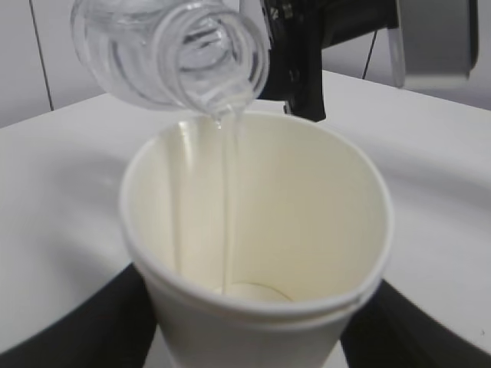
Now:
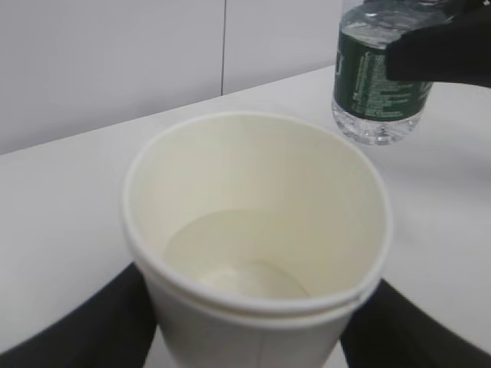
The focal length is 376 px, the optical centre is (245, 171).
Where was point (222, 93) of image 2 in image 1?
[51, 109]
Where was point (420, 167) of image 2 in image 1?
hidden
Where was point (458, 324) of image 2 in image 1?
hidden
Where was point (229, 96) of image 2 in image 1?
[57, 111]
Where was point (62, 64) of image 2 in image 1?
out of view
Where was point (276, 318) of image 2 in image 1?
moved
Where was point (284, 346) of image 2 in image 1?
moved
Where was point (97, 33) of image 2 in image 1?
out of view
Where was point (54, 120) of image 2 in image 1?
out of view
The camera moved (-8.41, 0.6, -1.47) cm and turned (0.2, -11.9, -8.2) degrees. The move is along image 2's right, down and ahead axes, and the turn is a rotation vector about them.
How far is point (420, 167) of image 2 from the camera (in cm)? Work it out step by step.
In image 1: hidden, so can't triangulate
Estimated depth ≈ 35.4 cm
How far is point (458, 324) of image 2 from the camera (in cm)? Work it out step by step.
In image 1: hidden, so can't triangulate
Estimated depth ≈ 20.7 cm
